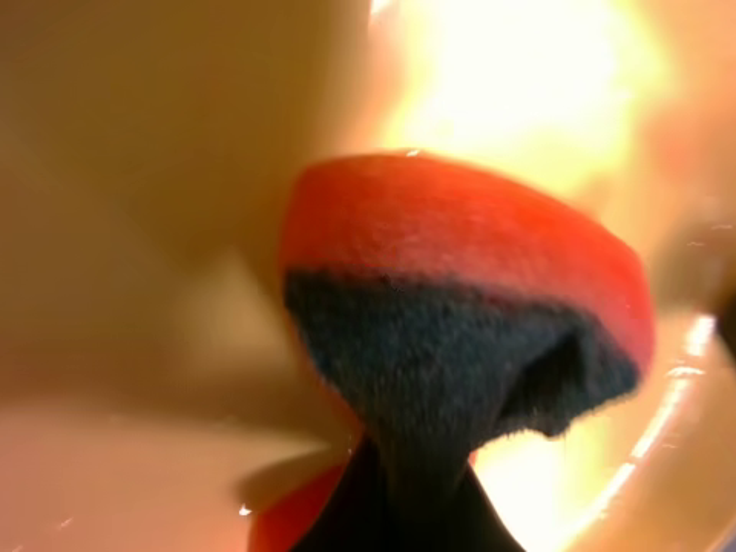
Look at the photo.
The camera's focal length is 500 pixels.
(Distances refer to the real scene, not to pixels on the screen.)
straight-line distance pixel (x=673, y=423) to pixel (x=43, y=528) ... 13 centimeters.
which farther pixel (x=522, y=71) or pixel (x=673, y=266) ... Pixel (x=673, y=266).
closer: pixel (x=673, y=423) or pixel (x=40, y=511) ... Pixel (x=40, y=511).
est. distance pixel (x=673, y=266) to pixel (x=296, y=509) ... 9 centimeters.
